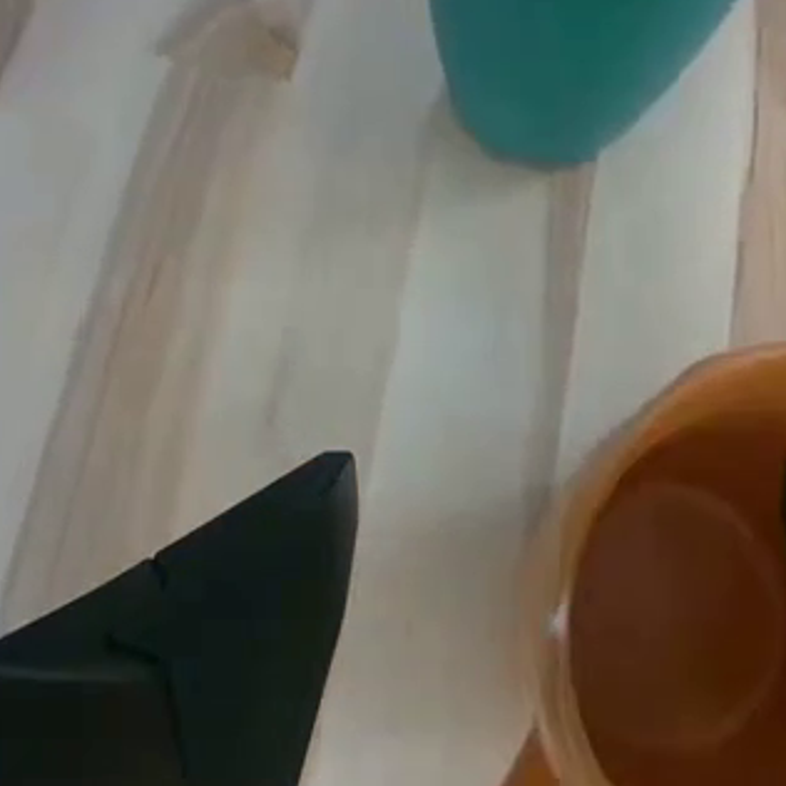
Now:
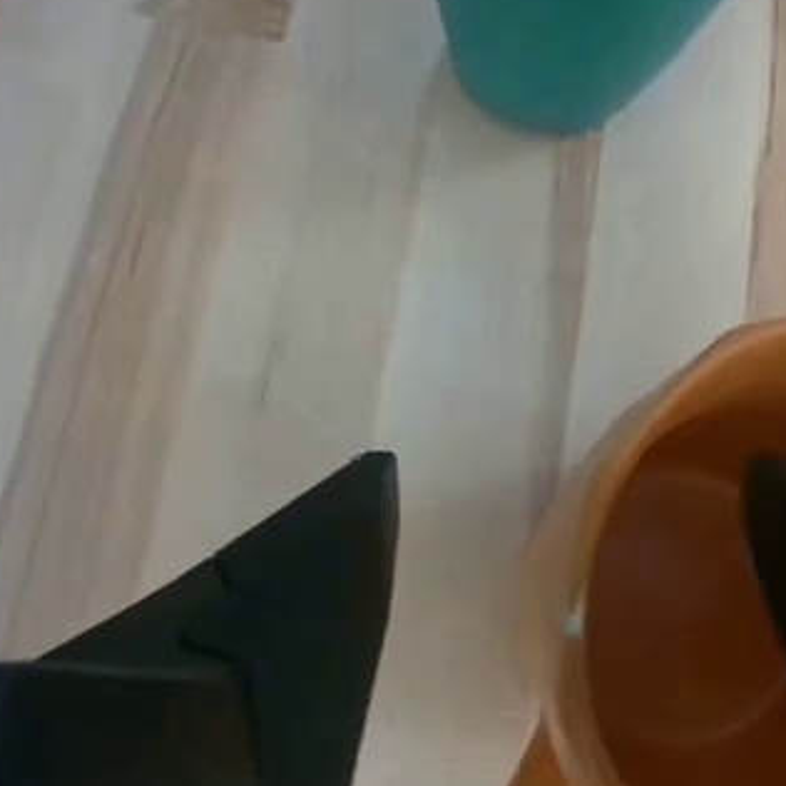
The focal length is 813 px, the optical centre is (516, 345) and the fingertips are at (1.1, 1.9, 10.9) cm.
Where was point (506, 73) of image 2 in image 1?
[502, 111]
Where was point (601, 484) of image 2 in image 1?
[586, 498]
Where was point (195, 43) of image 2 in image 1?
[208, 83]
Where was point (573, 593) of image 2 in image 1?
[557, 599]
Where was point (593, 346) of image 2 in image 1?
[584, 369]
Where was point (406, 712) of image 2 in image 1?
[406, 715]
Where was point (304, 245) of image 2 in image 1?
[312, 275]
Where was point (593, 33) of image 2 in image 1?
[582, 79]
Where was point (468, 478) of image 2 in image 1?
[466, 496]
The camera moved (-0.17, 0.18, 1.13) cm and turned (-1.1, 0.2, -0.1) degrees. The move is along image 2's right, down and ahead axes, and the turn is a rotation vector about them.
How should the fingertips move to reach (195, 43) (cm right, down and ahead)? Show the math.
In image 1: (208, 83)
Lens distortion: small
Corrected for the turn = (208, 83) rotated by (1.1, -0.2, 0.1) degrees = (203, 65)
Parallax in y = 65 − 43 = 22 px
Pixels from centre = 65 − 345 = -280 px
Depth = (focal length × move down − pixels from centre × move ahead) / parallax = (813 × 0.18 − (-280) × 1.13) / 22 = (146.34 − (-316.4)) / 22 = 462.74 / 22 = 21.0 cm
Right of the camera = (x − centre x) × depth / focal length = (195 − 516) × 21.0 / 813 = -8.3 cm
Down from the camera = (y − centre y) × depth / focal length = (43 − 345) × 21.0 / 813 = -7.8 cm
Offset = (right, down, depth) − fingertips = (-8.3, -7.8, 21.0) − (1.1, 1.9, 10.9) = (-9.4, -9.7, 10.1) cm
Is that point where the fingertips would close? no
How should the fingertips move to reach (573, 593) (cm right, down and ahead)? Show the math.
In image 1: (557, 599)
Lens distortion: small
Corrected for the turn = (557, 599) rotated by (1.1, -0.2, 0.1) degrees = (553, 582)
Parallax in x = 553 − 573 = -20 px
Pixels from centre = 553 − 516 = 37 px
Depth = (focal length × move right − pixels from centre × move ahead) / parallax = (813 × (-0.17) − 37 × 1.13) / (-20) = (-138.21 − 41.81) / (-20) = -180.02 / (-20) = 9.0 cm
Right of the camera = (x − centre x) × depth / focal length = (573 − 516) × 9.0 / 813 = 0.6 cm
Down from the camera = (y − centre y) × depth / focal length = (593 − 345) × 9.0 / 813 = 2.7 cm
Offset = (right, down, depth) − fingertips = (0.6, 2.7, 9.0) − (1.1, 1.9, 10.9) = (-0.5, 0.8, -1.9) cm
Is that point where the fingertips would close? yes
